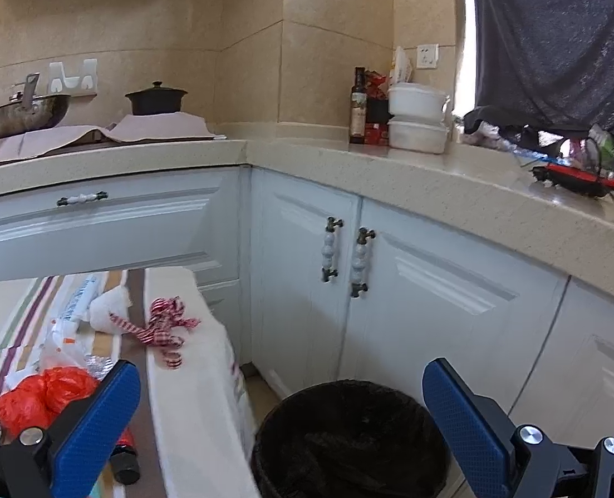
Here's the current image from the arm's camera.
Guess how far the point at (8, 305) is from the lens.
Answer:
35 cm.
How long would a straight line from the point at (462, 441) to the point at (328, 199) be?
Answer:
56 cm.
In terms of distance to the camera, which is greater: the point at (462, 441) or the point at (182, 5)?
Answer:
The point at (182, 5).
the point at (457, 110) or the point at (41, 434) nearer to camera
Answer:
The point at (41, 434).
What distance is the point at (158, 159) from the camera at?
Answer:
70 cm.
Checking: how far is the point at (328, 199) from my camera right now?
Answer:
62 cm.
